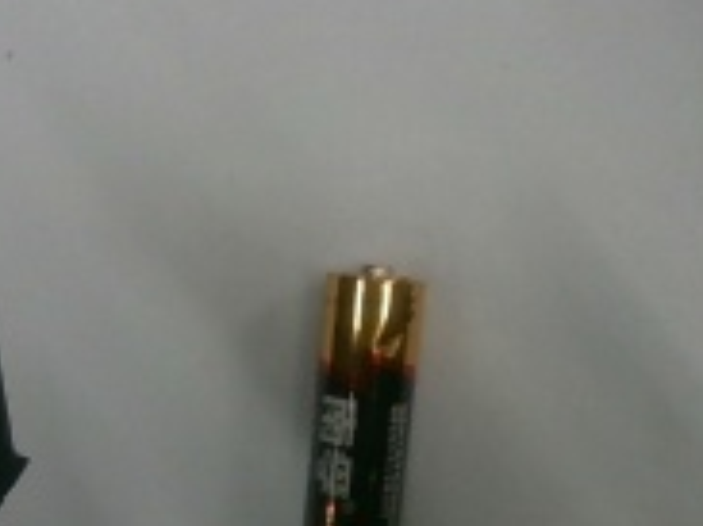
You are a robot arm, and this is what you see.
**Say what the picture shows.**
A cylindrical battery with a gold-coloured top and a dark body lies on a plain pale grey surface.

**In this picture, how far from the camera is the white table located at 601,71, in millimetres? Digits only.**
126

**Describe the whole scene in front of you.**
A plain, pale grey surface with soft shadows fills most of the view. A battery with a shiny gold end and a dark body with pale characters lies at the bottom, partly cut off by the edge of the picture. A dark, pointed shape pokes in at the lower left edge.

**Measure the battery located at 359,447 to the white table located at 601,71, straight line. (Unit: millimetres) Digits only.**
66

**What's the z-distance of the point at 616,312 from the camera, in millimetres? Digits only.**
126

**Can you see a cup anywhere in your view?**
No, there's no cup.

